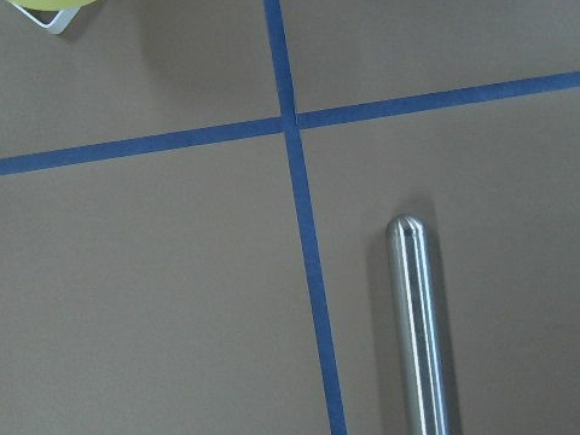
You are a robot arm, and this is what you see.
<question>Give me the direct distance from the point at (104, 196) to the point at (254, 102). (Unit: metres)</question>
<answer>~0.107 m</answer>
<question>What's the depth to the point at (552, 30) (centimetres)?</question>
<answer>~34.5 cm</answer>
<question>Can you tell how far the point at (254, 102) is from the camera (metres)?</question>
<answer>~0.344 m</answer>
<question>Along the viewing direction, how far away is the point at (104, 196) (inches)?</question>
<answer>~13.6 in</answer>
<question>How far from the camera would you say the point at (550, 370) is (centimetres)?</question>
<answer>~35.2 cm</answer>
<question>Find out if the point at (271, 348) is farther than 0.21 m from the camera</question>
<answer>yes</answer>
